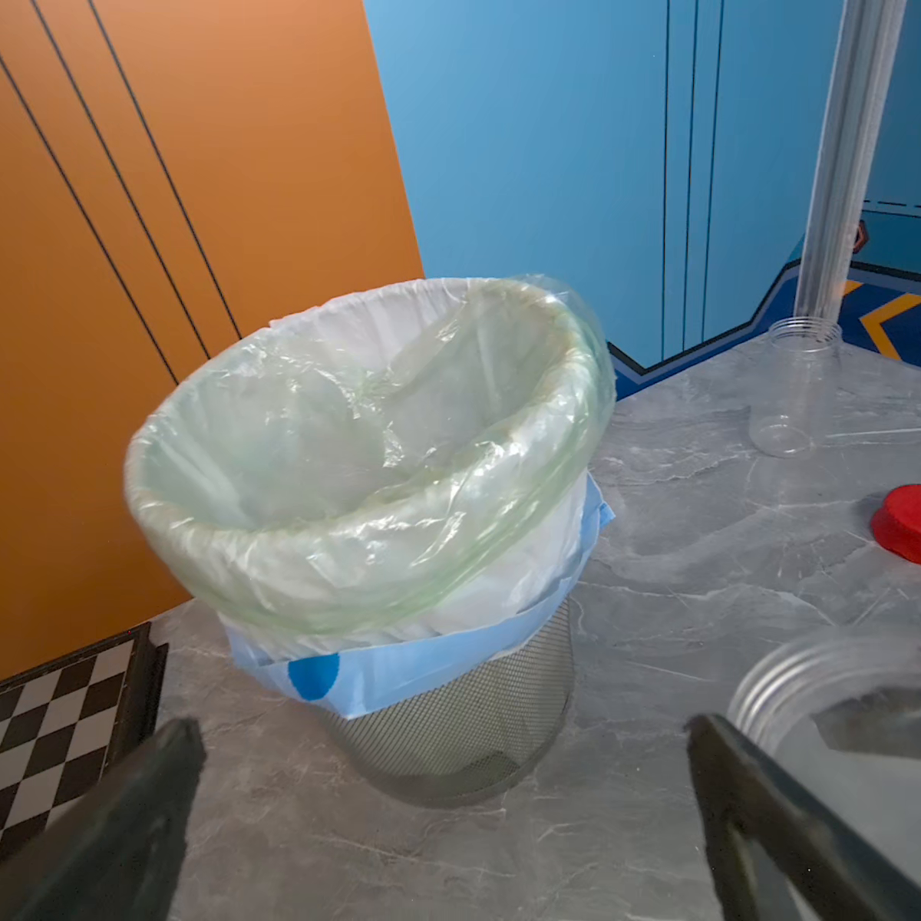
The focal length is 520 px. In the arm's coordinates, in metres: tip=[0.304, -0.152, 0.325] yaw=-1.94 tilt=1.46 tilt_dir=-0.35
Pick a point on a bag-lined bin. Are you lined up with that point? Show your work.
Bag-lined bin: at (367, 550)
Where the gripper would land, going straight down: below the image
Error right in the image ≈ -0.036 m
Error up in the image ≈ 0.088 m
Image right, in the arm's axes = (cos(yaw), sin(yaw)) = (cos(-1.94), sin(-1.94)) = (-0.361, -0.933)
Image up, in the arm's axes = (-sin(yaw), cos(yaw)) = (0.933, -0.361)
Move = error right × image right + error up × image up = -0.036 × (-0.361, -0.933) + 0.088 × (0.933, -0.361) = (0.095, 0.002) m
Target = tip + move = (0.304, -0.152) + (0.095, 0.002) = (0.399, -0.150) m
Distance to move = √(0.095² + 0.002²) = 0.095 m
Lined up (within 0.02 m)? 0.095 ≥ 0.02, so no
